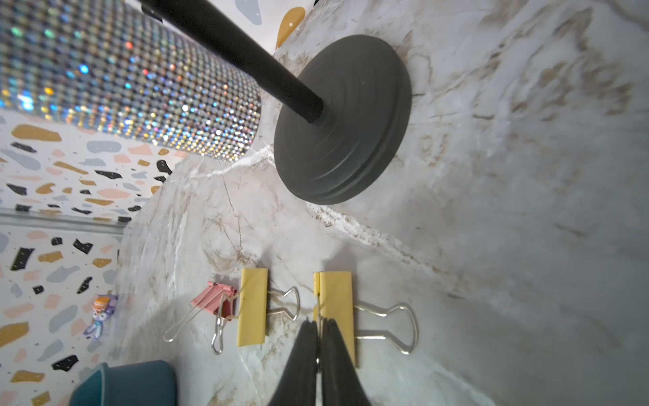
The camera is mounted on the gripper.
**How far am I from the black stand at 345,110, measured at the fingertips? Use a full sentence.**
The straight-line distance between the gripper tips and the black stand at 345,110 is 11.2 cm.

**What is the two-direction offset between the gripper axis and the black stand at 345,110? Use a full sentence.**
Aligning the claw with the black stand at 345,110 in the gripper's own frame takes 1.5 cm right and 7.2 cm up.

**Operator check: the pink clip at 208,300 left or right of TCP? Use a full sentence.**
Relative to the gripper, the pink clip at 208,300 is on the left.

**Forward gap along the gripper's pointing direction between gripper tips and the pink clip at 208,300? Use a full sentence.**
The along-axis distance from the fingertips to the pink clip at 208,300 works out to 9.2 cm.

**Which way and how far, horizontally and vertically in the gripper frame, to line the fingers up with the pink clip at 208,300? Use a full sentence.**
To line the gripper up with the pink clip at 208,300 in its own frame, it should move 10.8 cm left and 8.9 cm down.

